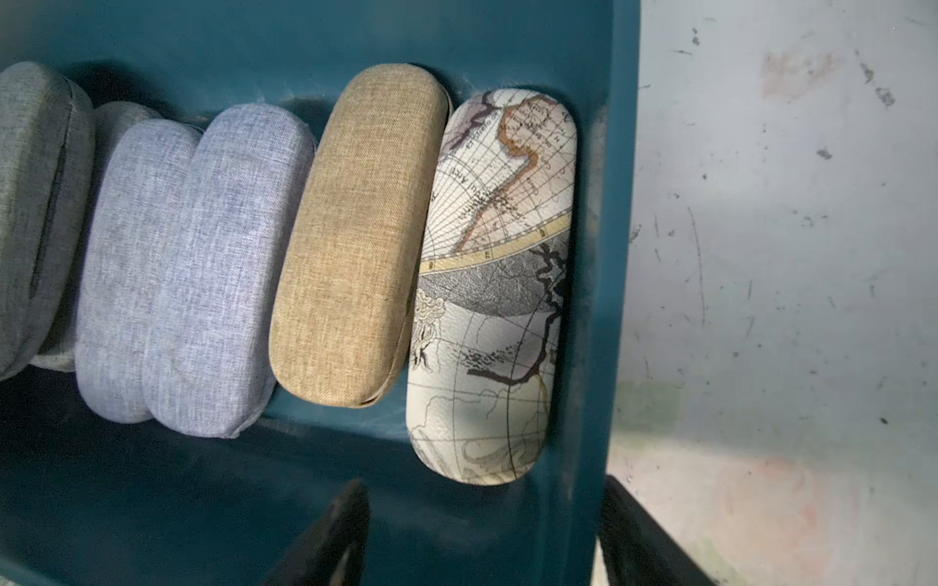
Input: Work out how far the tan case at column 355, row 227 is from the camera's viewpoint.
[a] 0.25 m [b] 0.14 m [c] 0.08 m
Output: [b]
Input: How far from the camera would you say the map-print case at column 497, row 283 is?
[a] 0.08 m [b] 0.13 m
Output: [b]
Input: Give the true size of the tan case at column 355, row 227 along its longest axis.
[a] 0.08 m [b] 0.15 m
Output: [b]
